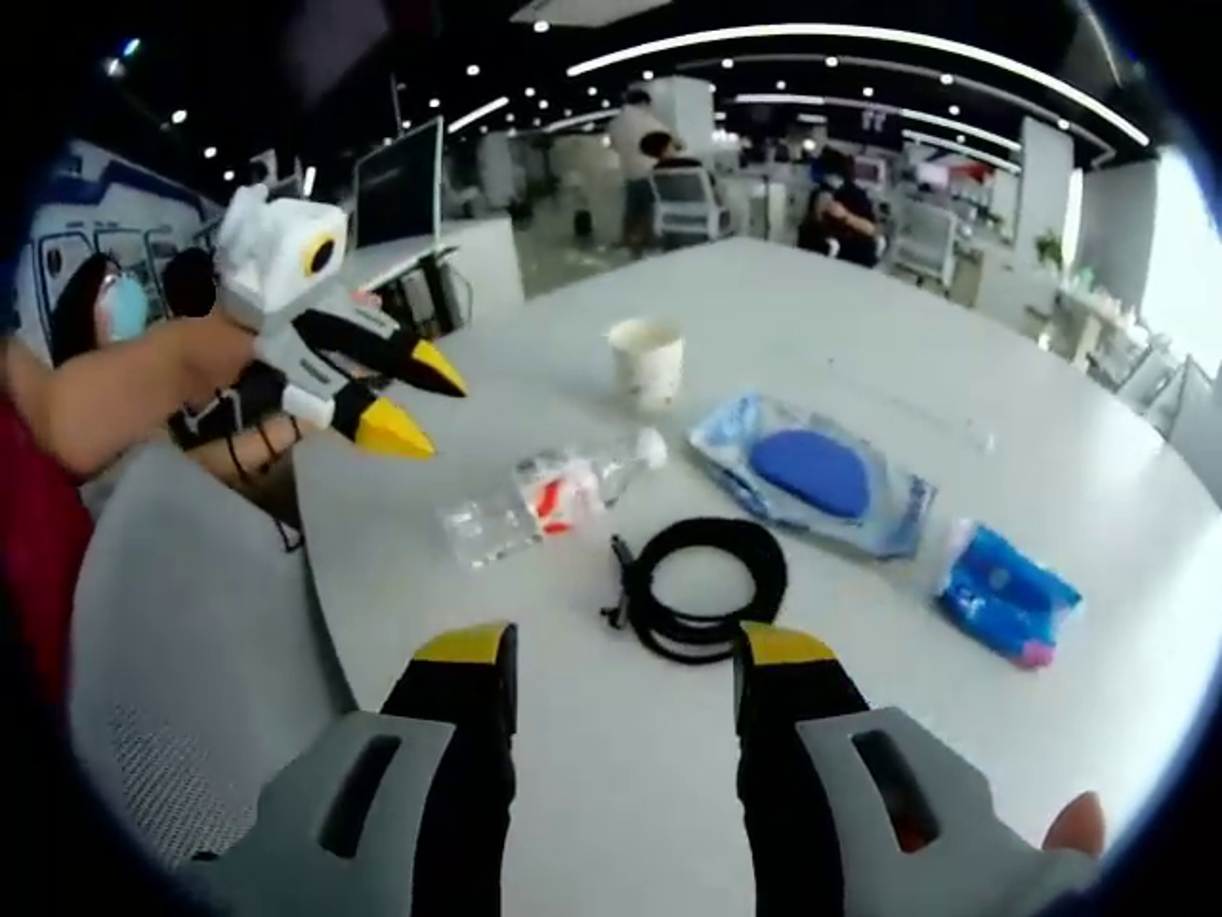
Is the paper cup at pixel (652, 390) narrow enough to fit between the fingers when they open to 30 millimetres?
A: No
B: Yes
A
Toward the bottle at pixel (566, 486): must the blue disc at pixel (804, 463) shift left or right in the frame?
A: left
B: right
A
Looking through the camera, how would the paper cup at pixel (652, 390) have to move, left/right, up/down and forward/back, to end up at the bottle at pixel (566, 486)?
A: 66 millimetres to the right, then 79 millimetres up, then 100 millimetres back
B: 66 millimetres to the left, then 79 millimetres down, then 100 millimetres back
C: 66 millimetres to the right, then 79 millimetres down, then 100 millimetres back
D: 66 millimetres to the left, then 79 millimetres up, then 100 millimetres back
B
